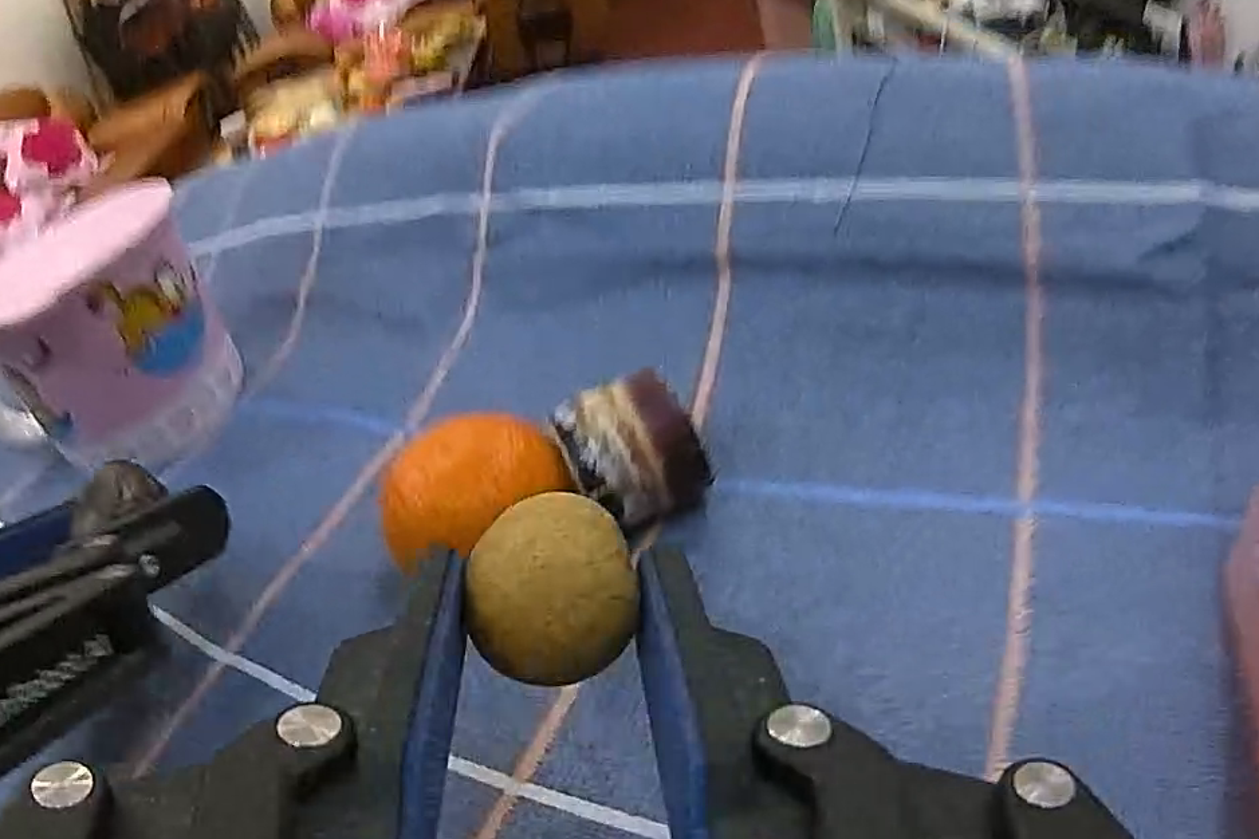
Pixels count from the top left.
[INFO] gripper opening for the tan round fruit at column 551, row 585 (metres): 0.024
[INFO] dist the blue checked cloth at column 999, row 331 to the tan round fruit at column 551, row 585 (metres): 0.151
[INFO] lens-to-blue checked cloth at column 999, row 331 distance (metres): 0.194
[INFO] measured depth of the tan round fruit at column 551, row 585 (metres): 0.109
